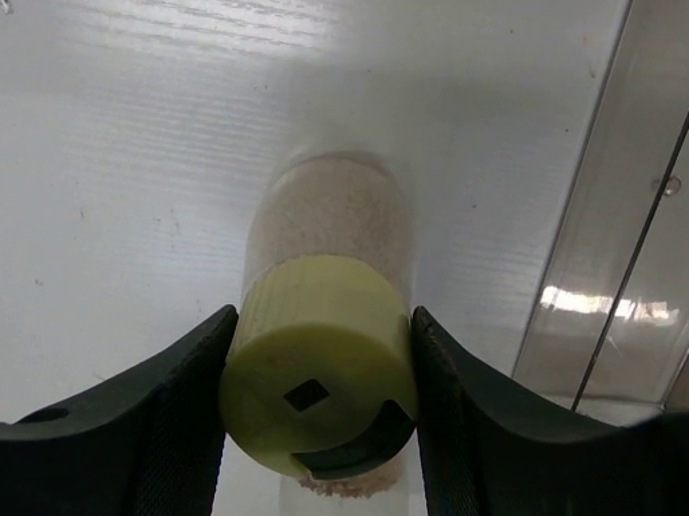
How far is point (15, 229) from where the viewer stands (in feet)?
0.738

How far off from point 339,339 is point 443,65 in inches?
4.90

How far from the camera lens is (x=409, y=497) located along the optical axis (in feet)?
0.953

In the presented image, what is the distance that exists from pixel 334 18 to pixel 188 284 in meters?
0.127

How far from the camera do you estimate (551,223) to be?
21.7 centimetres

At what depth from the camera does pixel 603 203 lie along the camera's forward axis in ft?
0.696

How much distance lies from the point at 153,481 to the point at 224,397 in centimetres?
3.9

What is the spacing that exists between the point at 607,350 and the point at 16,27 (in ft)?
0.914

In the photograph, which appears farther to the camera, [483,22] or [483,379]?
[483,22]

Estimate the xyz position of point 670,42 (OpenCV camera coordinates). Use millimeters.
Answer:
(116, -77, 185)

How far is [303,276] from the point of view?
0.412 ft

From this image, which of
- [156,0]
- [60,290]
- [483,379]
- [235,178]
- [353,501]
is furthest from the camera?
[353,501]

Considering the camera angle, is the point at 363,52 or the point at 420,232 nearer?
the point at 363,52

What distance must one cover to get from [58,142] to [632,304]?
9.92 inches

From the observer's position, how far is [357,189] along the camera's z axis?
19.3 centimetres

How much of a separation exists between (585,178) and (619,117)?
0.026 meters

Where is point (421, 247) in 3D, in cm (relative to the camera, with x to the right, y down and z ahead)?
(3.3, -0.5, 22.3)

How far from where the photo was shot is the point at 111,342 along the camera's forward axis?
9.84 inches

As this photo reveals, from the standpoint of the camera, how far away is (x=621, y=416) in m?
0.259

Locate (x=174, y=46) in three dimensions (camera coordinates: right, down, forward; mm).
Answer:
(-62, -77, 191)

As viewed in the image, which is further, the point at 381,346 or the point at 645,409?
the point at 645,409

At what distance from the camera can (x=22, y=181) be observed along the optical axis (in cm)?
21.5

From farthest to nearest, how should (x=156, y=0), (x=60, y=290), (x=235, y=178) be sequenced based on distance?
(x=60, y=290) → (x=235, y=178) → (x=156, y=0)
